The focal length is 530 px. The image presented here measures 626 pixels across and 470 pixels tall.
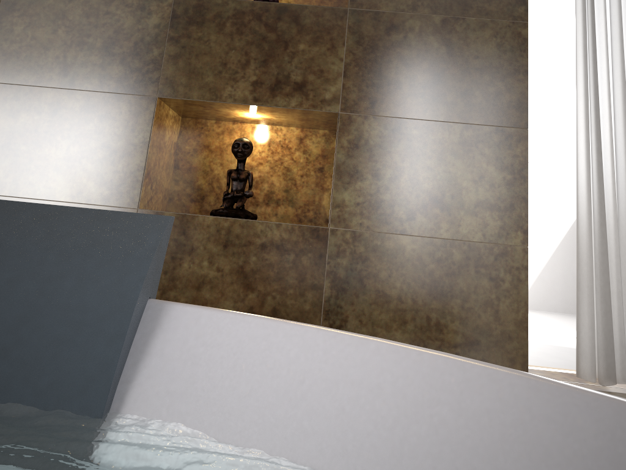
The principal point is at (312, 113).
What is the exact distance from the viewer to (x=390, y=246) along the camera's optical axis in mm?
1569

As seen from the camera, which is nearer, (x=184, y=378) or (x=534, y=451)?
(x=534, y=451)

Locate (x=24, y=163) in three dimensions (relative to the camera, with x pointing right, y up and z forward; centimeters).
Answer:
(-91, -16, 166)

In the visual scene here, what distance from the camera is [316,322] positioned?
1525 mm

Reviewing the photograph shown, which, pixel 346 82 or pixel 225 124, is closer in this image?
pixel 346 82

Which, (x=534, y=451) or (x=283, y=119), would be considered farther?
(x=283, y=119)

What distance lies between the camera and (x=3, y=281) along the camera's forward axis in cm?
75

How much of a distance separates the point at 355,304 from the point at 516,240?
0.51 metres

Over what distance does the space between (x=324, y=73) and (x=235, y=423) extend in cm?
120

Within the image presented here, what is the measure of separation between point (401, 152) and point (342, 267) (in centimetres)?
39

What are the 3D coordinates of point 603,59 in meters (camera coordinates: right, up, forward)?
(0.90, 0.17, 1.65)

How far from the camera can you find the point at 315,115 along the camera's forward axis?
1731 mm

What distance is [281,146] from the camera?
194 cm

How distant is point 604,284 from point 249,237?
101 cm

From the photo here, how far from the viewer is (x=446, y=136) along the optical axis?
64.6 inches

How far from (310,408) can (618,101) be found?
142cm

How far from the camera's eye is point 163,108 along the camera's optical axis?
1763mm

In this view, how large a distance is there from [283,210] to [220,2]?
75cm

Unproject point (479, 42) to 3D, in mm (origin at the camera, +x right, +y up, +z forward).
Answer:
(540, 229, 1712)

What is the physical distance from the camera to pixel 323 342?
65 cm

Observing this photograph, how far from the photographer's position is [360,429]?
21.6 inches

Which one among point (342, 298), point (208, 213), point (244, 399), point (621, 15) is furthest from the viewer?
point (208, 213)

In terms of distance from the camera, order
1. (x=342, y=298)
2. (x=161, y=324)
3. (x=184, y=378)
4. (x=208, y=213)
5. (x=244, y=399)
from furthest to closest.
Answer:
(x=208, y=213), (x=342, y=298), (x=161, y=324), (x=184, y=378), (x=244, y=399)
